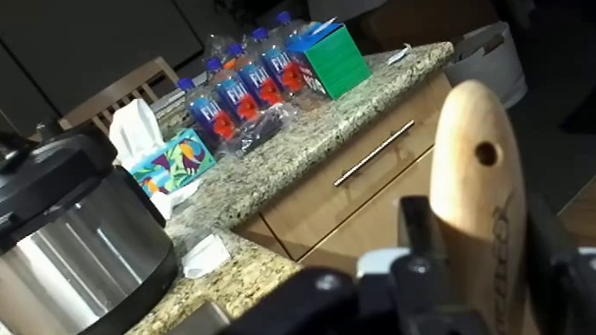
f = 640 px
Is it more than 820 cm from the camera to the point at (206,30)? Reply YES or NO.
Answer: NO.
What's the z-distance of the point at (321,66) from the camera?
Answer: 127.9 cm.
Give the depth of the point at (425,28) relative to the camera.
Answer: 308.2 cm.
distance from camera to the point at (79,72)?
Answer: 451.0 cm.
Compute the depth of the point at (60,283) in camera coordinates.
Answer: 81.0 cm.
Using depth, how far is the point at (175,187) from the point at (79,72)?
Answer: 346.6 cm.
